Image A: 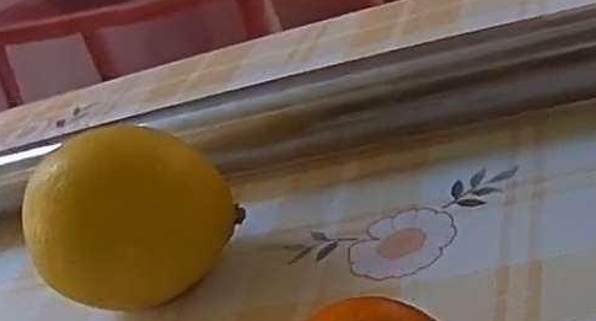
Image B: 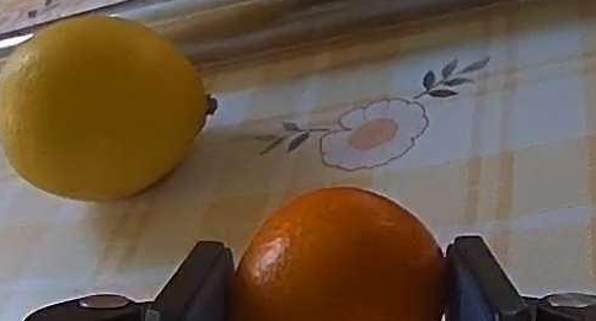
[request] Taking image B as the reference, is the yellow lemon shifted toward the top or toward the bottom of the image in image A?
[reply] toward the bottom
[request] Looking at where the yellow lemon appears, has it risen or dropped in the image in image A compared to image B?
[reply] dropped
